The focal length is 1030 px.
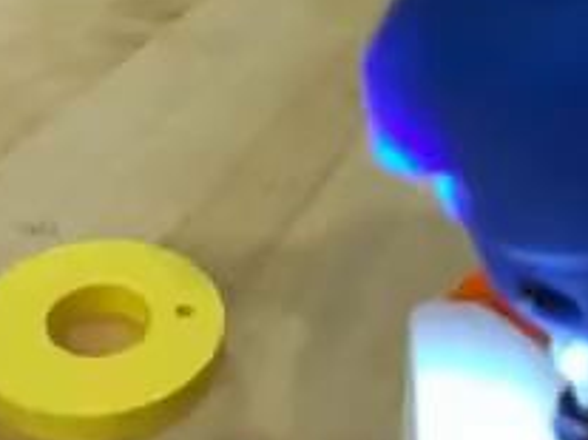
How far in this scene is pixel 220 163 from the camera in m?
0.48

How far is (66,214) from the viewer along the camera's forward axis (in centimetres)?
44.6

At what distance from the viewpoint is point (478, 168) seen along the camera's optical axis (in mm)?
114

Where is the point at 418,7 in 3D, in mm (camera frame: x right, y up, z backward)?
(14, 23, -110)

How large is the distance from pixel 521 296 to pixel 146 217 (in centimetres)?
34.1

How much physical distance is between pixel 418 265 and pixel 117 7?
10.38 inches

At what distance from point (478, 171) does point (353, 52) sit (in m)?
0.46

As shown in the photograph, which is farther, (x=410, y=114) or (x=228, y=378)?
(x=228, y=378)

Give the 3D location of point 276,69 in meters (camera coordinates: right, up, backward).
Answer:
(-0.009, 0.080, -0.549)

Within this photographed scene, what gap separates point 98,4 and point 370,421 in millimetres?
332

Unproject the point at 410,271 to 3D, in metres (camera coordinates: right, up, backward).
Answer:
(0.049, -0.021, -0.427)

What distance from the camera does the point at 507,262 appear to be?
0.12 meters

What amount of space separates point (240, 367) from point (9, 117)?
0.636ft

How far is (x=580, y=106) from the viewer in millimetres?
101

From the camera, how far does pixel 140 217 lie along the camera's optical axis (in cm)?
44.7

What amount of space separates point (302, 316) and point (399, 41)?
29.3 centimetres

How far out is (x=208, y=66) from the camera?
1.798 ft

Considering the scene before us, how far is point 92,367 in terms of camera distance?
0.36m

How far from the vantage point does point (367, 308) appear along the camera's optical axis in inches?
16.11
